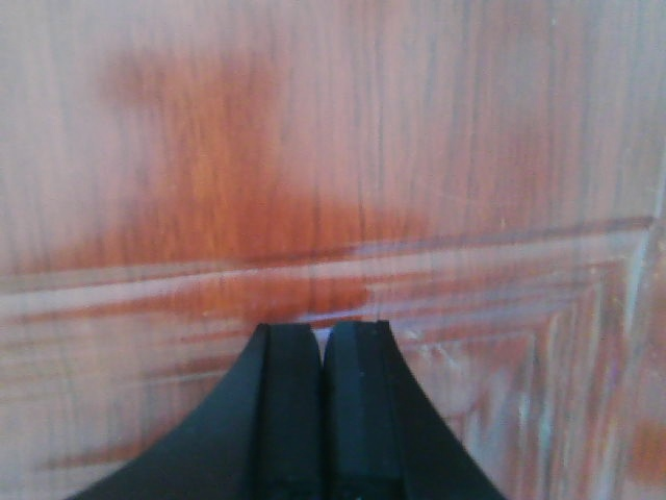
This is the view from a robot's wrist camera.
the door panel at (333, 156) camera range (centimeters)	12
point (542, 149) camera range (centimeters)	13
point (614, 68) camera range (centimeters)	13
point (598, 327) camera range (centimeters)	14
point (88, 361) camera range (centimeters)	12
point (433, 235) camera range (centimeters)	13
